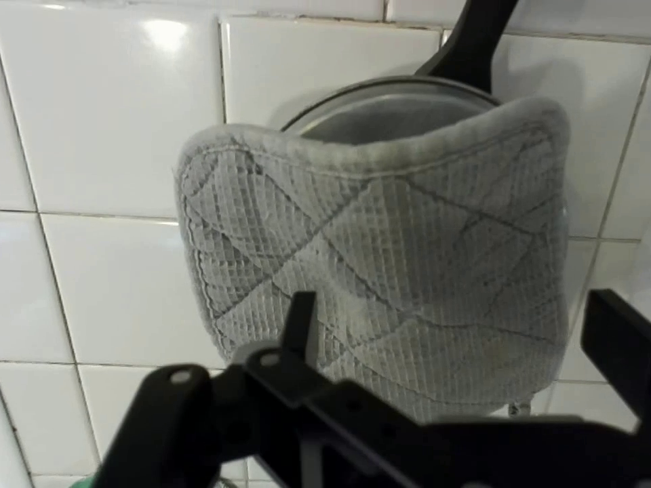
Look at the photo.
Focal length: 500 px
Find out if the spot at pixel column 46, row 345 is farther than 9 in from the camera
yes
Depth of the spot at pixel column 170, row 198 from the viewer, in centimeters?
29.2
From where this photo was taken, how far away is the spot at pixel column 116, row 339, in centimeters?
34.0
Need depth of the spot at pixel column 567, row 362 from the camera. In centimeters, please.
32.9
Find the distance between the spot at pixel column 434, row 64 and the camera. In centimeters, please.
21.1
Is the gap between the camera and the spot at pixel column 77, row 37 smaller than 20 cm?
no
